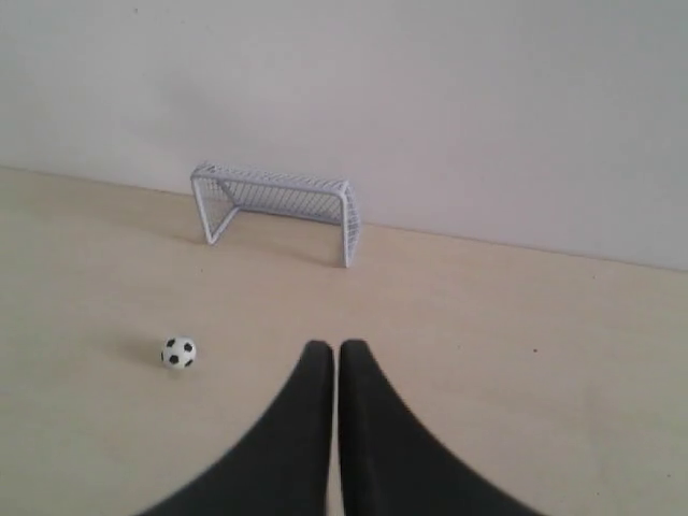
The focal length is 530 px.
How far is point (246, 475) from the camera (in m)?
0.067
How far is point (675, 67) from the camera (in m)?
0.503
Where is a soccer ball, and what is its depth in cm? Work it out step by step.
Location: (180, 353)
Endpoints: (178, 338), (178, 368)
Size in pixels = 368 − 338 = 30 px
True size ≈ 3.1 cm
Distance = focal length × true size / size in pixels = 530 × 3.1 / 30 = 54.8 cm
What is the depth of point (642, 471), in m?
0.481
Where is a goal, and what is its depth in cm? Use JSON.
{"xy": [276, 210], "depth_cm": 76.8}
